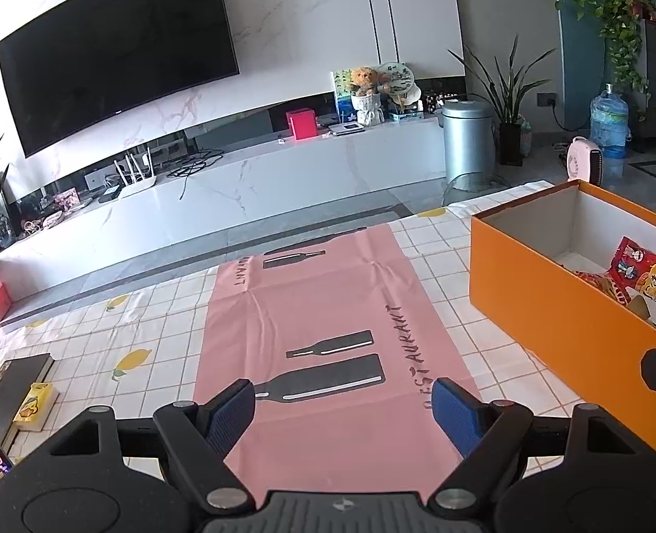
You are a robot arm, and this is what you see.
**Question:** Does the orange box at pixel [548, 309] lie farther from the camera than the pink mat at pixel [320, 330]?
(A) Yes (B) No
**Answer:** (B) No

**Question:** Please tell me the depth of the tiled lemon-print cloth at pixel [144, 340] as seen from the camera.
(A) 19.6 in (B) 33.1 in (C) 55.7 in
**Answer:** (A) 19.6 in

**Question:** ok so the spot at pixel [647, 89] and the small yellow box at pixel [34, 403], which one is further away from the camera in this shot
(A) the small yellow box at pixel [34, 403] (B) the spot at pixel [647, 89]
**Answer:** (B) the spot at pixel [647, 89]

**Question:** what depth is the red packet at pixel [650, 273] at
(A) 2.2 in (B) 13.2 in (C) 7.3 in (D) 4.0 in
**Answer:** (B) 13.2 in

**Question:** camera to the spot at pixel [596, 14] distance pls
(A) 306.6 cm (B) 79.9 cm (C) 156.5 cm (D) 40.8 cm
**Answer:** (C) 156.5 cm

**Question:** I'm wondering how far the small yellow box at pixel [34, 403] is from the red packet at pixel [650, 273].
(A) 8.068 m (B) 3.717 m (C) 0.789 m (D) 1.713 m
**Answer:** (C) 0.789 m

